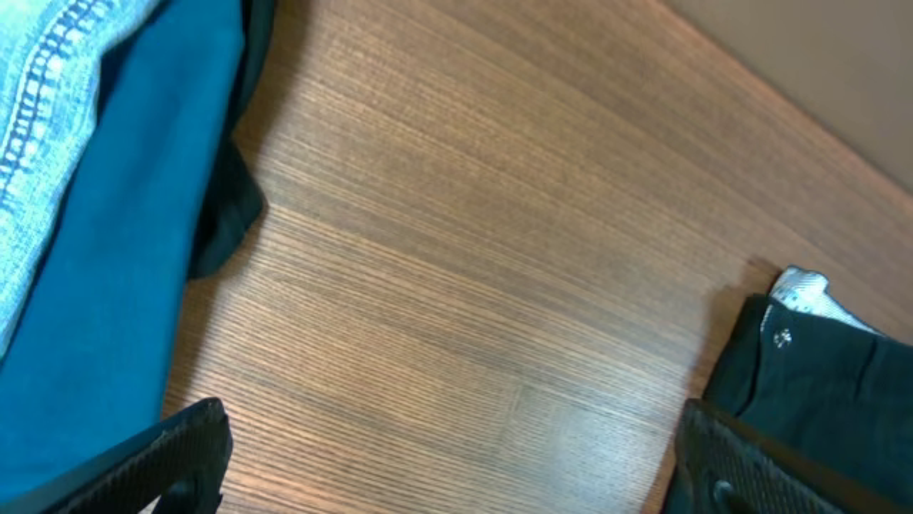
Input: Along the approach vector, what's the offset from the TCP to the black fabric located at [233, 200] in inches? Answer in JSON.
Output: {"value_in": 5.2}
Input: How far is the deep-blue garment located at [83, 366] laterally from where the fingertips are in inches? Answer in JSON. Count right as positive.
Output: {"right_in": -5.8}
Input: How far does the TCP still need to travel forward to reach the level of the dark fabric located at [819, 391] in inches? Answer in JSON.
Output: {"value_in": 7.5}
Input: Is the black fabric located at [233, 200] rightward of where the gripper currently is? Answer in JSON.
Output: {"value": false}
